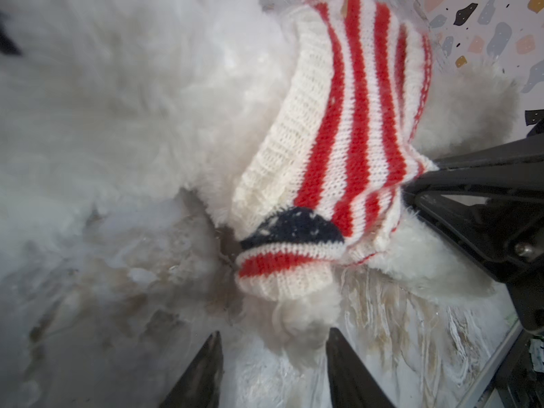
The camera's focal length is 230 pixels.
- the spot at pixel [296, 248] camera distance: 9.0 centimeters.
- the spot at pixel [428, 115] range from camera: 14.0 centimeters.
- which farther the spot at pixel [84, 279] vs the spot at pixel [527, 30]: The spot at pixel [527, 30].
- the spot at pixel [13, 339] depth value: 9.1 centimeters.
